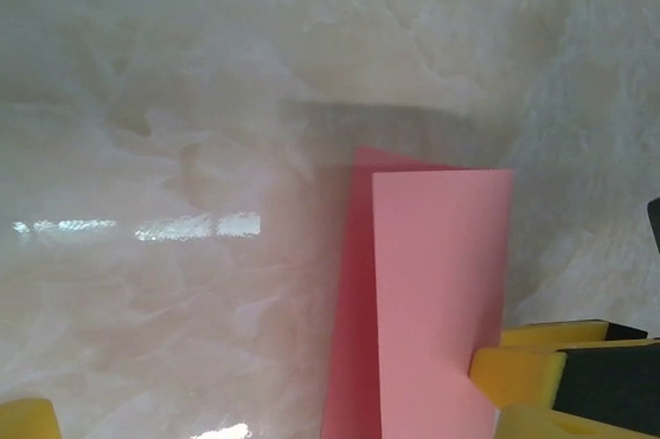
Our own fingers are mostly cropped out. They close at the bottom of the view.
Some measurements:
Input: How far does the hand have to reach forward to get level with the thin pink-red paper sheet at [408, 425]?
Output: I'd say 6.2 cm.
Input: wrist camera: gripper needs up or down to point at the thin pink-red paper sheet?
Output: Needs to go down.
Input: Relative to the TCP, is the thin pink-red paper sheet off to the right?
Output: yes
